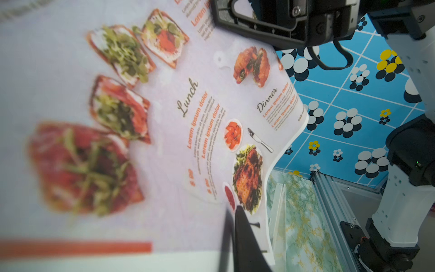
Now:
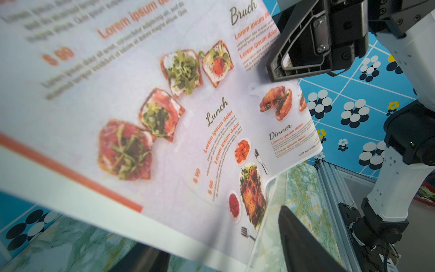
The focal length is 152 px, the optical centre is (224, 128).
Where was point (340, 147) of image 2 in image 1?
[335, 157]
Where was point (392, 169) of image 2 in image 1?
[398, 189]
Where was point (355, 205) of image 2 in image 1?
[357, 222]
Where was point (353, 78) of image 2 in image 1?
[343, 88]
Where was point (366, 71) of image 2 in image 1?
[356, 80]
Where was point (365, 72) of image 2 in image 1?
[355, 81]
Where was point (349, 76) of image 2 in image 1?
[339, 85]
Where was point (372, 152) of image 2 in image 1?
[367, 161]
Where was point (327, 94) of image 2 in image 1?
[318, 105]
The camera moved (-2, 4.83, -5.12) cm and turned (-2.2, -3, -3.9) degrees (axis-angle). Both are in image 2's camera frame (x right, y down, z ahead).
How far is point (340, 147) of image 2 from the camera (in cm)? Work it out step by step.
In image 1: (335, 157)
Lens distortion: small
Without the rotation = (335, 157) rotated by (2.2, 3, 3.9) degrees = (345, 160)
Disparity in y = 160 - 147 = 13 px
Pixels from centre = 160 - 128 = 32 px
Depth = (focal length × move down - pixels from centre × move ahead) / disparity = (152 × 4.83 - 32 × (-5.12)) / 13 = (734.16 - (-163.84)) / 13 = 898 / 13 = 69.1 cm
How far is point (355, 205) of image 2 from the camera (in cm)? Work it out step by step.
In image 1: (357, 222)
Lens distortion: small, but non-square pixels can throw off triangulation
Depth by eye ≈ 58.0 cm
